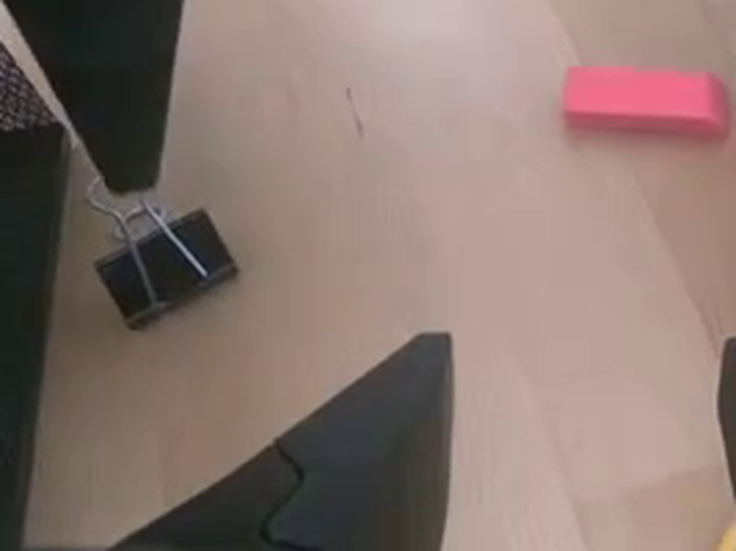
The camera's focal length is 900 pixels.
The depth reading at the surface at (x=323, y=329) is 0.239 m.
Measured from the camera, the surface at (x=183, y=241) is 0.252 m away.
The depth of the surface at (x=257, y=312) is 0.245 m.
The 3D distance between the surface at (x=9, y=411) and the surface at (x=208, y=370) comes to 0.046 m.
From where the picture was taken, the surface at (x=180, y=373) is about 0.239 m away.
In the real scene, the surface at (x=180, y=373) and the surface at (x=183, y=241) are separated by 0.037 m, point to point.
